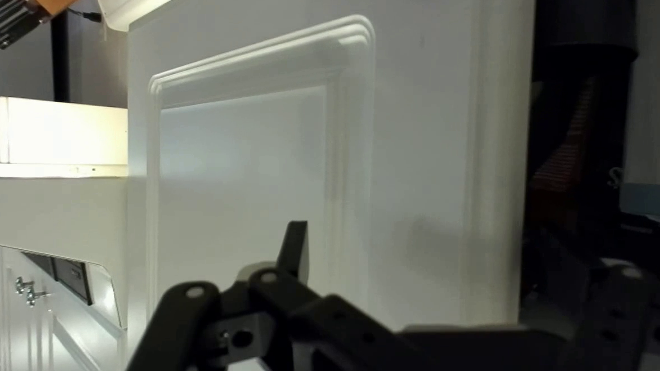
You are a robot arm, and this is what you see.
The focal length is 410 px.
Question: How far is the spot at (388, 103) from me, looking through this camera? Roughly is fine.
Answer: 17 centimetres.

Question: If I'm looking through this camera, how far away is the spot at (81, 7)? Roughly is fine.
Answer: 137 centimetres.

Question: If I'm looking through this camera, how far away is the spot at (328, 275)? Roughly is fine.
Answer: 20 centimetres.

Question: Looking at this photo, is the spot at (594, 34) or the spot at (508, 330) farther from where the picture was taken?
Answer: The spot at (594, 34).

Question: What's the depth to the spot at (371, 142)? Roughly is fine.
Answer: 18 centimetres.

